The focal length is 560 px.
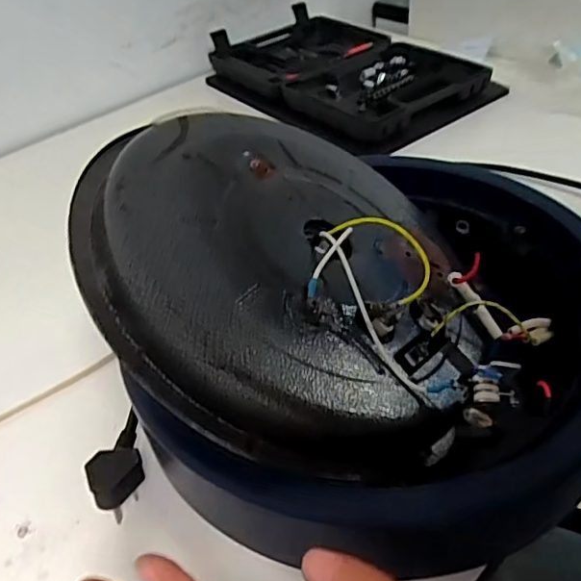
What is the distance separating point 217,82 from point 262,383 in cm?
66.7

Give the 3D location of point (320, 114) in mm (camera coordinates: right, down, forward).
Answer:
(36, -204, 662)

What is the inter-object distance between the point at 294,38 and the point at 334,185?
57.3cm

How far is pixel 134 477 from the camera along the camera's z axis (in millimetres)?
330

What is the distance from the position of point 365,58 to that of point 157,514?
0.639 m

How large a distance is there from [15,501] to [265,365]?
0.703 feet

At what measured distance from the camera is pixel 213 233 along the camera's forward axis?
287mm

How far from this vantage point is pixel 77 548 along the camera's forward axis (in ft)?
1.064

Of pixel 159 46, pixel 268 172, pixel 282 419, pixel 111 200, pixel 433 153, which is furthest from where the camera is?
pixel 159 46

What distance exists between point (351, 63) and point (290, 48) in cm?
12.5

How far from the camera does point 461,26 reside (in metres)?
0.826

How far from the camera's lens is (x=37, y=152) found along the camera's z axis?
0.695m

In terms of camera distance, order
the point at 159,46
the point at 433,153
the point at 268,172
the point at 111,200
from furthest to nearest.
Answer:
the point at 159,46 > the point at 433,153 > the point at 268,172 > the point at 111,200

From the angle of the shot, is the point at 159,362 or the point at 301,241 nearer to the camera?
the point at 159,362

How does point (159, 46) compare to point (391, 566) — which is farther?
point (159, 46)

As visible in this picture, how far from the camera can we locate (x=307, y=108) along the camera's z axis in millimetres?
681

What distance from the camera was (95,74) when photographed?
75.3cm

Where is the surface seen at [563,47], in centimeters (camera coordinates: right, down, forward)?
(34.0, -30.2, 69.7)

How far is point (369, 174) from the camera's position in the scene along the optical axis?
0.405 metres

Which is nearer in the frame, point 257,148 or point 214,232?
point 214,232

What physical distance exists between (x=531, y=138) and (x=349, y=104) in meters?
0.215

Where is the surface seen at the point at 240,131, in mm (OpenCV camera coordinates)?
(-31, -101, 364)

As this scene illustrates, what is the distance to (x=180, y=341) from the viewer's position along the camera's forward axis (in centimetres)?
24.2
